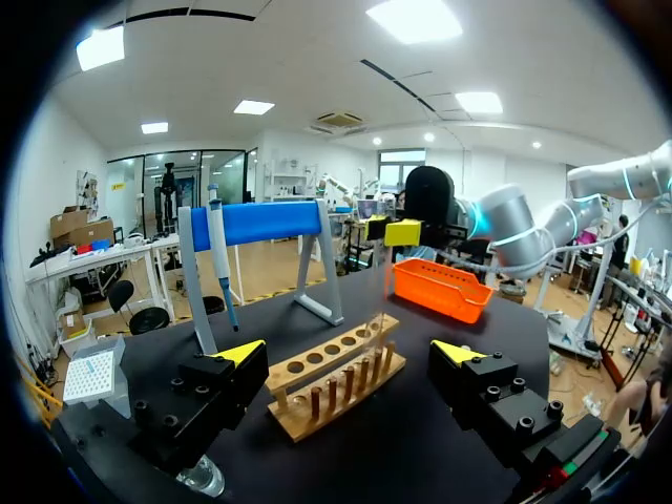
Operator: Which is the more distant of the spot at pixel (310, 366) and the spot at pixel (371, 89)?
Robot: the spot at pixel (371, 89)
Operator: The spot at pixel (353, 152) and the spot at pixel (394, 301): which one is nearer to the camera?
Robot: the spot at pixel (394, 301)
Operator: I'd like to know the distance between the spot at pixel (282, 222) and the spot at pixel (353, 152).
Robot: about 594.8cm
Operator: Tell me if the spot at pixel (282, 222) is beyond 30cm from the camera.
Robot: yes
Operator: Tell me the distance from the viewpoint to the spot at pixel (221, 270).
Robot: about 29.0cm
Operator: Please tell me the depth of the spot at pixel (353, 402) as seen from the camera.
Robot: about 27.5cm
